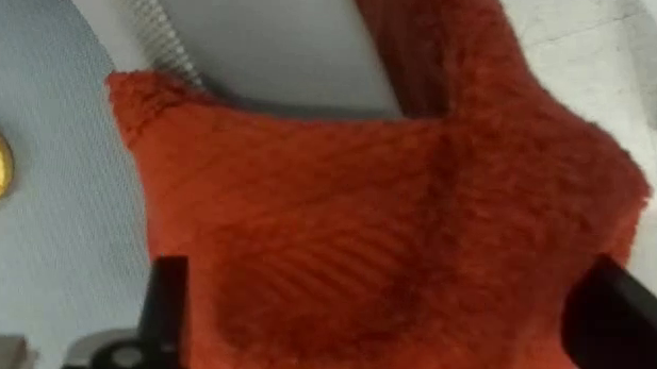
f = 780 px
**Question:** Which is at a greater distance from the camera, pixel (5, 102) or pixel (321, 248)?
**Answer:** pixel (5, 102)

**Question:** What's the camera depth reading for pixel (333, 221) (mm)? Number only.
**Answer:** 166

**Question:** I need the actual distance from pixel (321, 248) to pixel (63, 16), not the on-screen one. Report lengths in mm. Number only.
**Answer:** 499

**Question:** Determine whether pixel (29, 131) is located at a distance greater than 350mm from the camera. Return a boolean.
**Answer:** true

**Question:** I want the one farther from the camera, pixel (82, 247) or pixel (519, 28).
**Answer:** pixel (519, 28)

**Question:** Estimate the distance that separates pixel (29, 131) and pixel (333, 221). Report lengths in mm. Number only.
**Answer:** 508

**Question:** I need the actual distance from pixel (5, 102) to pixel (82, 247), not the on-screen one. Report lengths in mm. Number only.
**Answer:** 132

